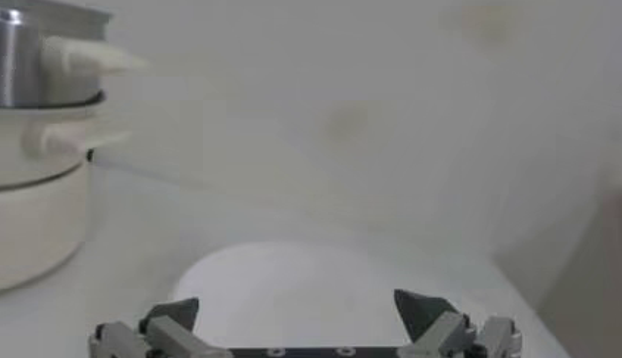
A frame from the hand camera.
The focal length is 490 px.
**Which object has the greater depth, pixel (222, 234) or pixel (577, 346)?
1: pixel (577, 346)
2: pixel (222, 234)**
1

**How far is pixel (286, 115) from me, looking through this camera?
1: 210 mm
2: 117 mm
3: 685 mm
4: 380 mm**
3

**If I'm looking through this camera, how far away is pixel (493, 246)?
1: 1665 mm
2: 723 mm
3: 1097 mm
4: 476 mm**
2

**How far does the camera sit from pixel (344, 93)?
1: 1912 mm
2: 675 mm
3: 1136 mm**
2

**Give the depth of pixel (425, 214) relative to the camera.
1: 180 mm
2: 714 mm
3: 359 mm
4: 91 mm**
2

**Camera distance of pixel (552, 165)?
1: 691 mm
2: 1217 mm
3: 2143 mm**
1

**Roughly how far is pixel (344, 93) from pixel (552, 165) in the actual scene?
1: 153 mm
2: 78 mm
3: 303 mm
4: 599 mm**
3

